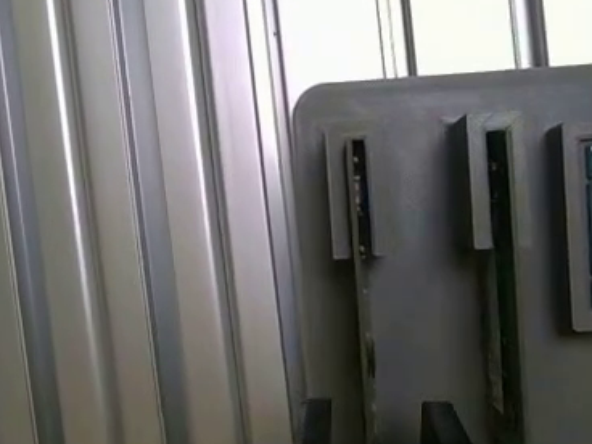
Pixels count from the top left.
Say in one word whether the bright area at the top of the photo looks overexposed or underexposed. Overexposed
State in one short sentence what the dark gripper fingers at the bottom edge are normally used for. They are normally used for grasping and holding objects.
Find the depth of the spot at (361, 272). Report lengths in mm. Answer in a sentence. Seen from the camera, the spot at (361, 272) lies at a depth of 170 mm.
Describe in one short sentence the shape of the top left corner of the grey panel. The corner is rounded.
